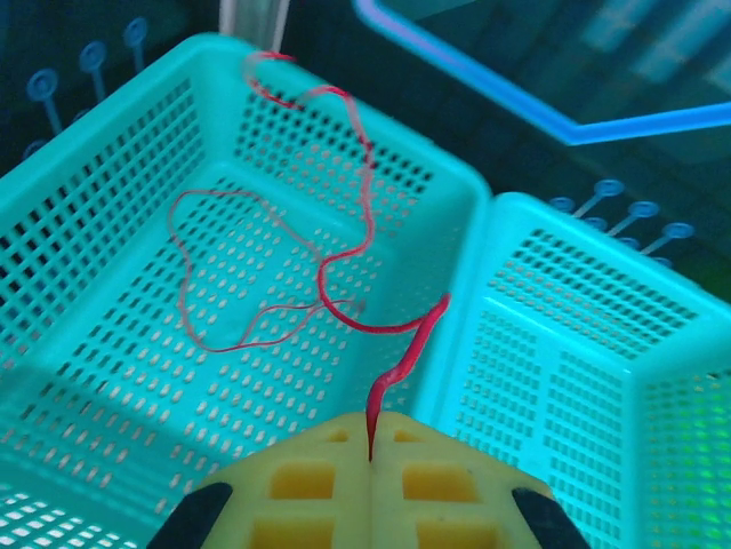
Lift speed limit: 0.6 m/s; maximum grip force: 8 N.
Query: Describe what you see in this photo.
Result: A yellow gripper holds the end of a thin, limp red strand, which curves and loops away over a teal plastic basket with holes in its sides and base. A second teal basket sits beside it on the right. The background is dark, with a bright blue edge and some small round-ended shapes.
Query: Distance of the teal basket at (91, 217) from the lens?
Result: 11.3 inches
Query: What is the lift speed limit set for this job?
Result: 0.6 m/s
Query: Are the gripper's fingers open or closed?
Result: Closed
Query: I want to know how far the point at (247, 193) is from the camera.
Result: 15.9 inches
Query: Estimate the camera's range to the point at (596, 488).
Result: 14.6 inches
Query: How far apart, point to point, are the point at (703, 286) and the teal basket at (91, 217)?
Result: 20.4 inches
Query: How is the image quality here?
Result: Soft and slightly blurry, with a strong blue-green tint
